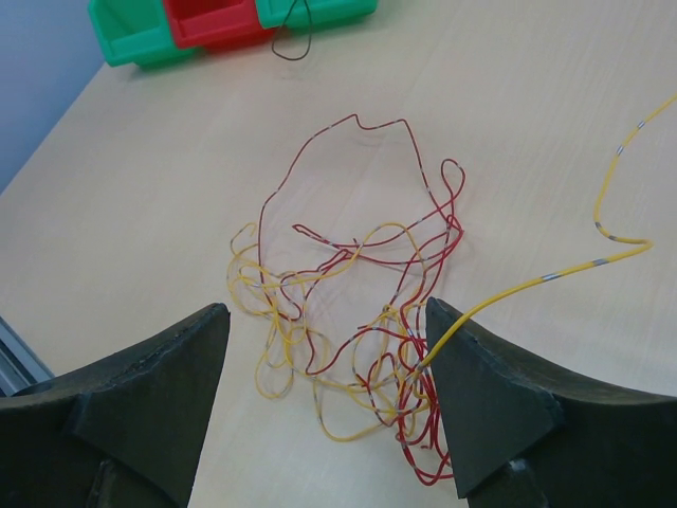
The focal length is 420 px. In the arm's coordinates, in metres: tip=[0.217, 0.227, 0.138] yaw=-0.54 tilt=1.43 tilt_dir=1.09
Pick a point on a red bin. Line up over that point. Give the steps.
Red bin: pixel (209, 23)
Going straight down, the gripper lands at: (412, 386)
Error right in the image ≈ -0.166 m
Error up in the image ≈ 0.388 m
Image right, in the arm's axes = (cos(yaw), sin(yaw)) = (cos(-0.54), sin(-0.54)) = (0.858, -0.514)
Image up, in the arm's axes = (-sin(yaw), cos(yaw)) = (0.514, 0.858)
Move = error right × image right + error up × image up = -0.166 × (0.858, -0.514) + 0.388 × (0.514, 0.858) = (0.057, 0.418) m
Target = tip + move = (0.217, 0.227) + (0.057, 0.418) = (0.274, 0.645) m
Distance to move = √(0.057² + 0.418²) = 0.422 m
Lined up before moving (within 0.02 m)? 0.422 ≥ 0.02, so no
